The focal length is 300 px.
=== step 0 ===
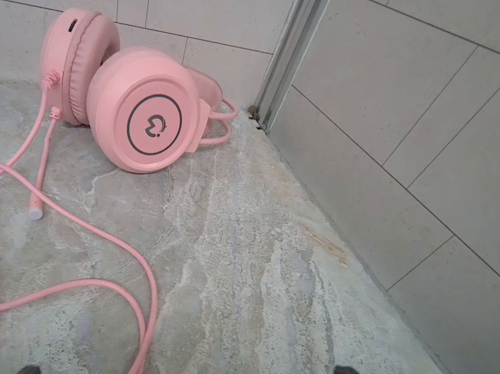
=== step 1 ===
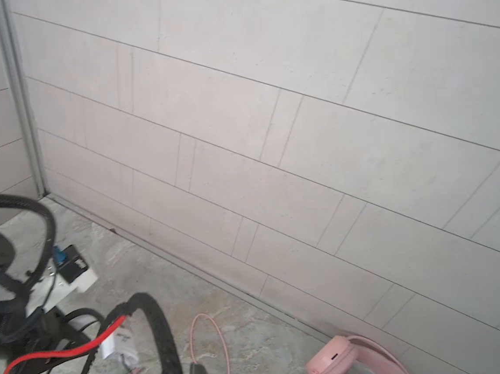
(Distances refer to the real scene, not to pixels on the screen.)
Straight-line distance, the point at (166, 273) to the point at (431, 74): 613 mm.
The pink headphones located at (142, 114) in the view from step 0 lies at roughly 237 mm from the camera.
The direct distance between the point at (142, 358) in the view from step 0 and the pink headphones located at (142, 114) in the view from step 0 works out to 173 mm.
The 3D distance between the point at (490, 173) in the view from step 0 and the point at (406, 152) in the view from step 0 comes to 72 mm.
